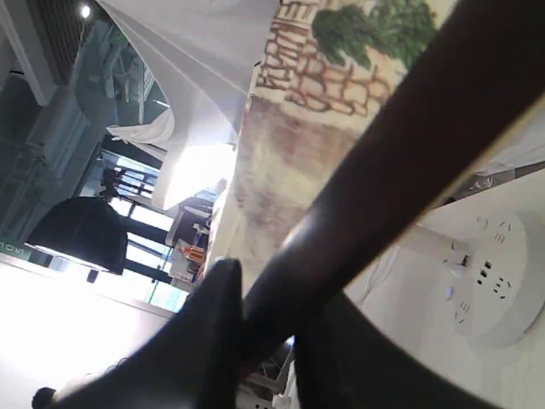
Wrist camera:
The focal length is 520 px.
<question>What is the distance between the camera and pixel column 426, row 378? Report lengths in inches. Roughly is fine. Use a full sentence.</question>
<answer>Measured from the camera, pixel column 426, row 378 is 3 inches away.</answer>
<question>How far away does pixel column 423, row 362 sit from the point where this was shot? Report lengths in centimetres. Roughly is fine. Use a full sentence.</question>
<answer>The distance from the camera to pixel column 423, row 362 is 65 centimetres.</answer>
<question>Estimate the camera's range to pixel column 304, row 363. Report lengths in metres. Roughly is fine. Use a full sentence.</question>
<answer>Pixel column 304, row 363 has a depth from the camera of 0.10 metres.</answer>
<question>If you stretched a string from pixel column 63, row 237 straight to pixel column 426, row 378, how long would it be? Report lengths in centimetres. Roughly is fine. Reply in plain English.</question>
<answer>Straight-line distance, pixel column 63, row 237 to pixel column 426, row 378: 378 centimetres.</answer>
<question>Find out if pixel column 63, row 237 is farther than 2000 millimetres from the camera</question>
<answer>yes</answer>
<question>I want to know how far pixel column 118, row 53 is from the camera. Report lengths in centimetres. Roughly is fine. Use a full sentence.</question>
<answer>Pixel column 118, row 53 lies at roughly 575 centimetres from the camera.</answer>
